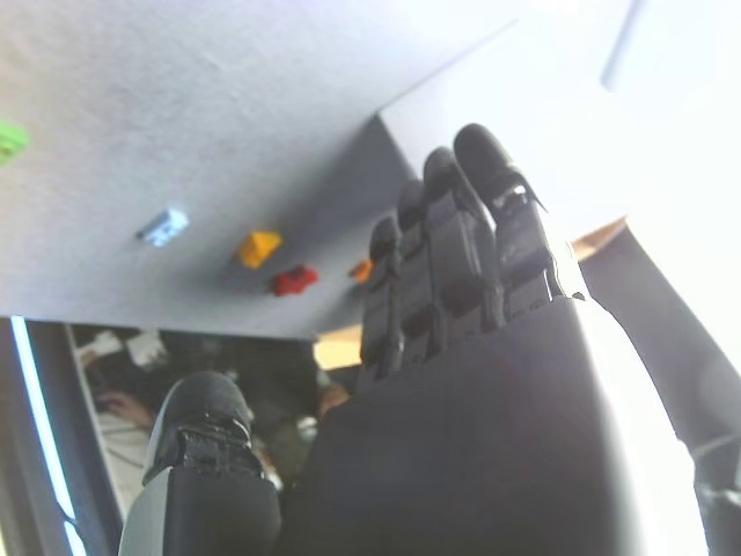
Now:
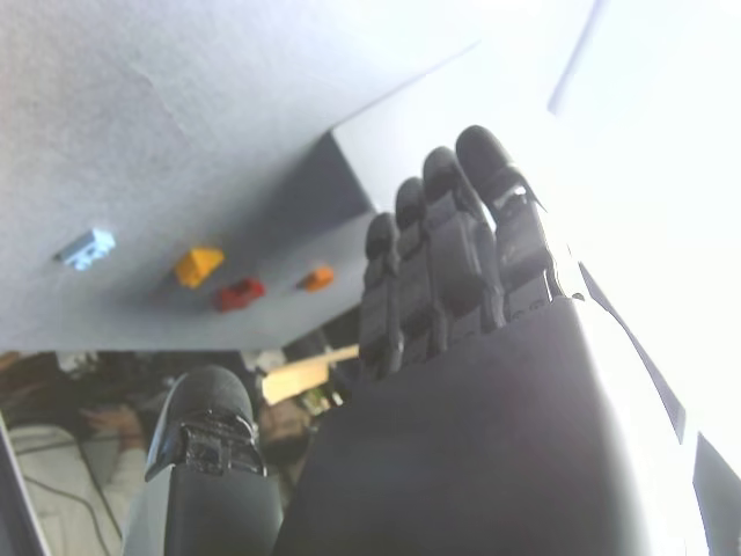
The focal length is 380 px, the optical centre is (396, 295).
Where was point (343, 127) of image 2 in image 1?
[390, 109]
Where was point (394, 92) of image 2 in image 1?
[439, 71]
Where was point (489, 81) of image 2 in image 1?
[533, 54]
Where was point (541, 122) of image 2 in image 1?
[588, 91]
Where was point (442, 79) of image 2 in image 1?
[487, 55]
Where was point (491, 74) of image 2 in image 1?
[536, 47]
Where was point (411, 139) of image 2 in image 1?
[455, 115]
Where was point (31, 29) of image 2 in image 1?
[123, 22]
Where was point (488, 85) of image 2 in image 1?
[532, 58]
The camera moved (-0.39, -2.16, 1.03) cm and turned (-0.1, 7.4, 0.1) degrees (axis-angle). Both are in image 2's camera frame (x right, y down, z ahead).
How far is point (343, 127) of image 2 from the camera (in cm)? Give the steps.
Match in image 1: (390, 109)
Lens distortion: small
Corrected for the turn = (390, 109) rotated by (0.1, -7.4, -0.1) degrees = (340, 106)
Disparity in y = 106 - 127 = -21 px
Pixels from centre = 106 - 295 = -189 px
Depth = (focal length * move down - pixels from centre * move ahead) / disparity = (380 * (-2.16) - (-189) * 1.03) / (-21) = (-820.8 - (-194.67)) / (-21) = -626.13 / (-21) = 29.8 cm
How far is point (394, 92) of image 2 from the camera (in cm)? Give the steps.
Match in image 1: (439, 71)
Lens distortion: small
Corrected for the turn = (439, 71) rotated by (0.1, -7.4, -0.1) degrees = (389, 71)
Disparity in y = 71 - 92 = -21 px
Pixels from centre = 71 - 295 = -224 px
Depth = (focal length * move down - pixels from centre * move ahead) / disparity = (380 * (-2.16) - (-224) * 1.03) / (-21) = (-820.8 - (-230.72)) / (-21) = -590.08 / (-21) = 28.1 cm
